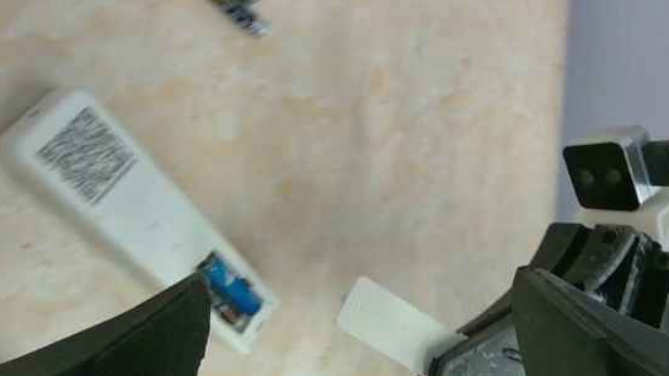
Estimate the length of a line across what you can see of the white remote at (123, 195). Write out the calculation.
Physical size ≈ 14.7 cm
Edge pixels: (27, 111), (265, 321)
Size in pixels = √((265 − 27)² + (321 − 111)²) = 317 px
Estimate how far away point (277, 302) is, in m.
0.287
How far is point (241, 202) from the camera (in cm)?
28.5
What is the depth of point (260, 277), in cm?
30.3
